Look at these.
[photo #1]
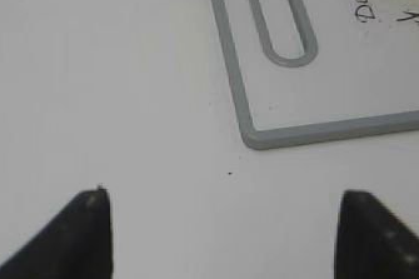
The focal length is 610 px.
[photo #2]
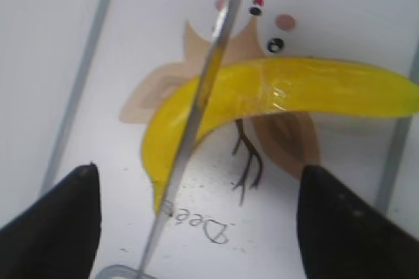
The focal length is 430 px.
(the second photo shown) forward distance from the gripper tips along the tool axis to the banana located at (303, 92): 13.9cm.
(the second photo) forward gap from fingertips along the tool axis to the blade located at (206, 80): 15.0cm.
